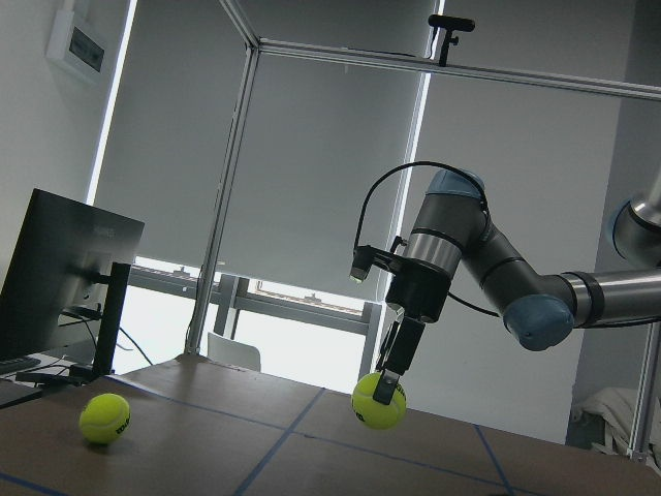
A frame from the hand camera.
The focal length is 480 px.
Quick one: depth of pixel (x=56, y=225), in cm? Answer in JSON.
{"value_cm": 92.3}
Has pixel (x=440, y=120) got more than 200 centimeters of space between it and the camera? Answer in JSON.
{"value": true}
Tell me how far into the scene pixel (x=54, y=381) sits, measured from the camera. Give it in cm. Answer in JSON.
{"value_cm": 107.0}
